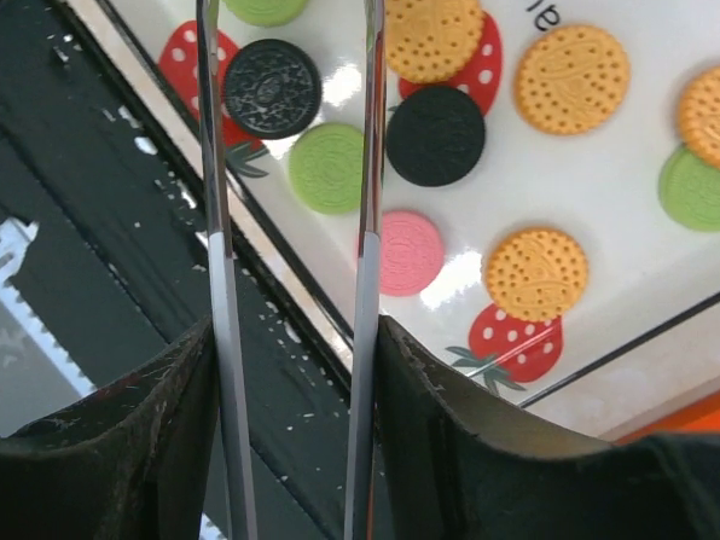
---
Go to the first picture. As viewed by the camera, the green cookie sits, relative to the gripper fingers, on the right.
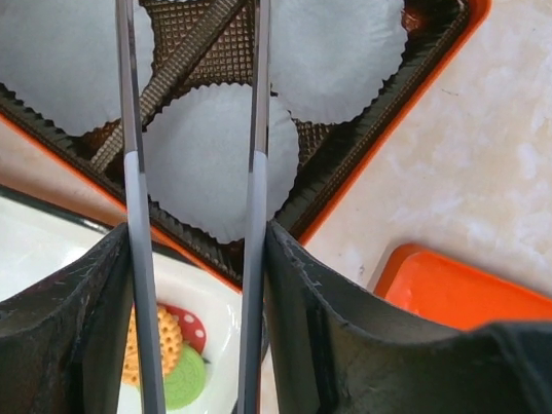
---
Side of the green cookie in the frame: left.
